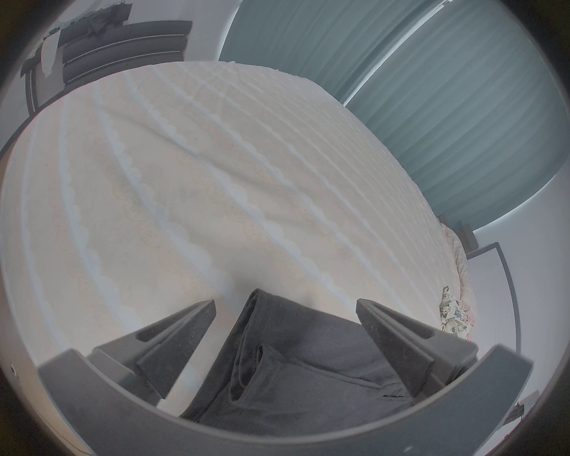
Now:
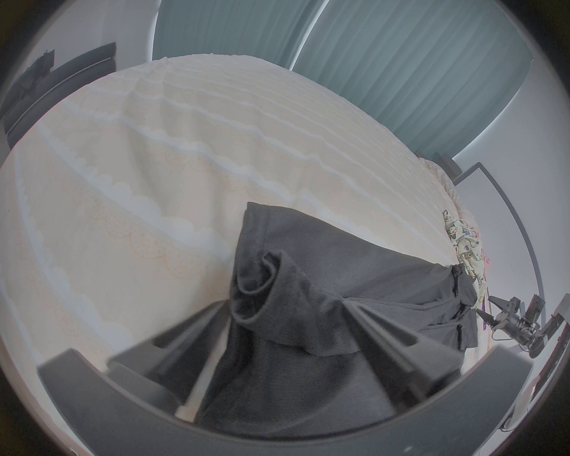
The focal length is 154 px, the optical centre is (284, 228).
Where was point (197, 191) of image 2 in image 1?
[226, 238]
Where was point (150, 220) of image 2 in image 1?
[184, 252]
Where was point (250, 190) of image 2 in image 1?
[267, 245]
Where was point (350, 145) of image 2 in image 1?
[373, 209]
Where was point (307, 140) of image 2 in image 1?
[334, 200]
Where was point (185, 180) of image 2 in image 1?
[218, 224]
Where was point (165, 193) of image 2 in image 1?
[200, 231]
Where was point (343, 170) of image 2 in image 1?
[355, 238]
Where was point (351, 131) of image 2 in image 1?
[380, 192]
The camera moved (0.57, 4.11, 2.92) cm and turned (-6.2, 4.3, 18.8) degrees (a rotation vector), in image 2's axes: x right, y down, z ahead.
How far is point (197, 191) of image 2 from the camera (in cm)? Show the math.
In image 1: (226, 238)
Lens distortion: too large to triangulate
Depth: about 10.8 cm
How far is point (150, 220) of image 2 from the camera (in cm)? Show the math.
In image 1: (184, 252)
Lens distortion: too large to triangulate
Depth: about 8.3 cm
